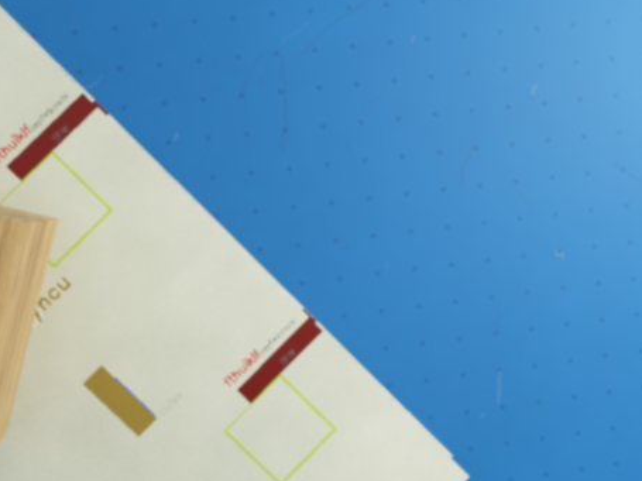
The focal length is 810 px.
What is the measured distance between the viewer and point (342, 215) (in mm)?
259

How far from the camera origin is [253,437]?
0.240m

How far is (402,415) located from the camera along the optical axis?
0.244 meters

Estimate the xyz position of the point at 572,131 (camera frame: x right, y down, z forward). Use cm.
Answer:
(8.3, -3.6, 26.5)

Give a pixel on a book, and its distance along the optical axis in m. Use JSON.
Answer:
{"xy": [126, 358], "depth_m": 0.235}

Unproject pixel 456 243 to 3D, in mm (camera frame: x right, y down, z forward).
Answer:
(44, 1, 263)

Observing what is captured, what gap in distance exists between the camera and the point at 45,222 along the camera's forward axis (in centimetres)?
21.6

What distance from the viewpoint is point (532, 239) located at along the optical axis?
266 millimetres

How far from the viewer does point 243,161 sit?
0.255 m

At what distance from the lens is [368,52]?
0.842 feet

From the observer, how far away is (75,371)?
0.233m
